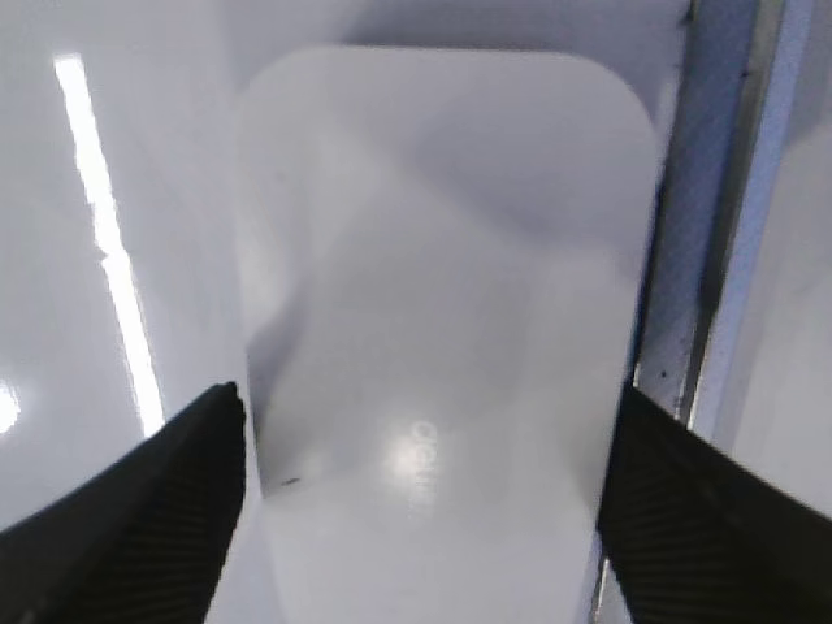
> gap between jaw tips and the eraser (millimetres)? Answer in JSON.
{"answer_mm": 34}
